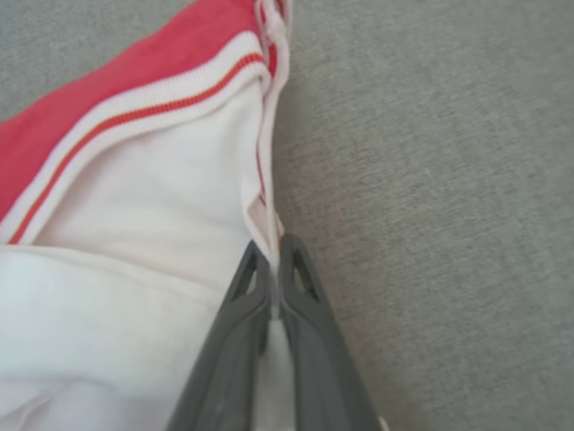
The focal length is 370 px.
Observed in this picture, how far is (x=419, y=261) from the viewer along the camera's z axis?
118 mm

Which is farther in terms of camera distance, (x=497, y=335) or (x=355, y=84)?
(x=355, y=84)

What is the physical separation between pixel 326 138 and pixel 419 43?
0.172ft

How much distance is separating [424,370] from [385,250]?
0.039m

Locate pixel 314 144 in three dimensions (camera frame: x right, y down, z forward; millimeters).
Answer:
(10, -25, 132)

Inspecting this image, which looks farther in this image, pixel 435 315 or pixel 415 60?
pixel 415 60

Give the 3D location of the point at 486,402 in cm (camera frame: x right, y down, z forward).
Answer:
(6.1, 5.7, 10.6)

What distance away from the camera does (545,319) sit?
110mm

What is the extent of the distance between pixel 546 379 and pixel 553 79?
0.103m

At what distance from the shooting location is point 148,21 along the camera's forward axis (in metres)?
0.153

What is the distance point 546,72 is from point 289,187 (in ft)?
0.334

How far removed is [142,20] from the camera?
15.4 centimetres

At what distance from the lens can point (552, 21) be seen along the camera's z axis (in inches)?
5.46

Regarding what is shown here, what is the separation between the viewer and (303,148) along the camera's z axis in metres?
0.132

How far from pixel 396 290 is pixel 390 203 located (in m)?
0.029

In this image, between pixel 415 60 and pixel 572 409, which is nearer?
pixel 572 409

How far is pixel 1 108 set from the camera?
149 millimetres

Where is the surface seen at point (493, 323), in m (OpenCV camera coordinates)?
(0.064, 0.034, 0.111)

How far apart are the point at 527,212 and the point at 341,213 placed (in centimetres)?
6.1

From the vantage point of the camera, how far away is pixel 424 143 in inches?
5.05

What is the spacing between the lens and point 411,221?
0.121 m
